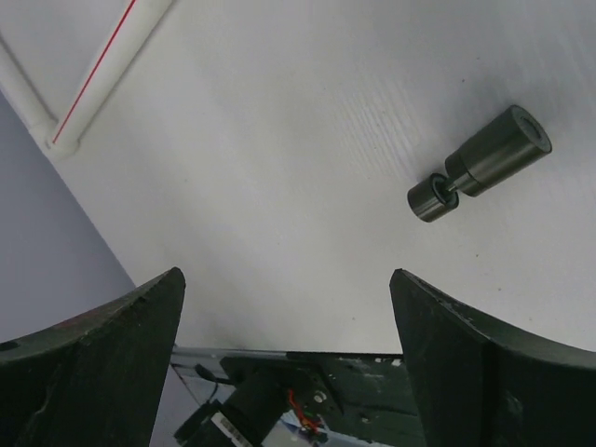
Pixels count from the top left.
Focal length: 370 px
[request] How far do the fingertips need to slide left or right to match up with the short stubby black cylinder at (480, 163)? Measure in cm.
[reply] Right by 9.1cm.
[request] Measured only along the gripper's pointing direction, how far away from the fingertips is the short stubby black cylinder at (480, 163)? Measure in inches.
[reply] Around 2.1in.
